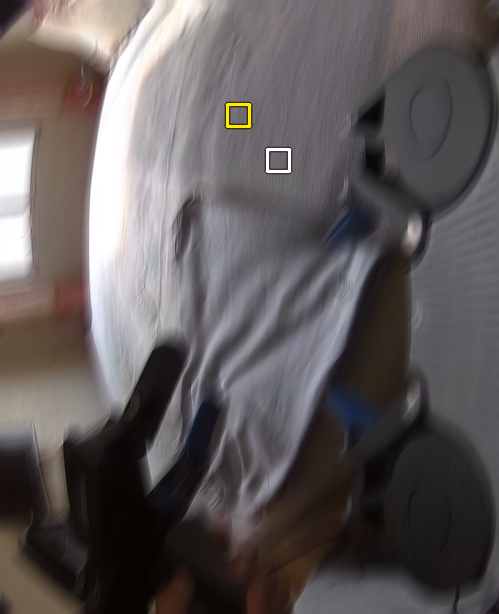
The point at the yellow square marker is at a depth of 20.2 cm.
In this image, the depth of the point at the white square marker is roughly 17.8 cm.
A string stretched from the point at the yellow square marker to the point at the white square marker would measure 7.6 cm.
